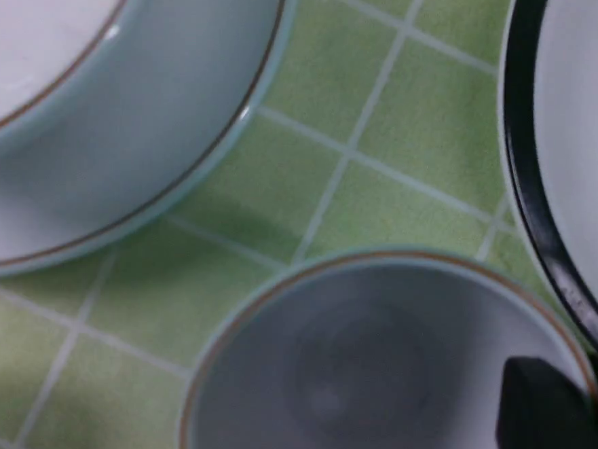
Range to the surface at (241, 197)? 16.3 cm
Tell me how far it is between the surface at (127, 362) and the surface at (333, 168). 7.4 cm
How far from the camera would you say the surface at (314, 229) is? 16.2 cm
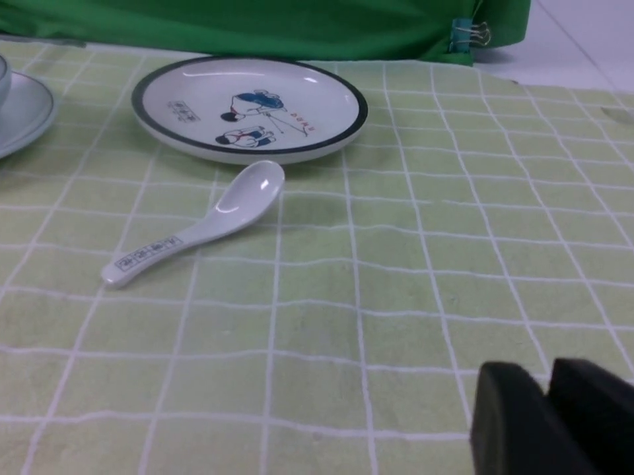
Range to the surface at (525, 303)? 35.3 cm
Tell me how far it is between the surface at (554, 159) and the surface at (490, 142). 5.4 cm
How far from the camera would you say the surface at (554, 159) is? 50.4 cm
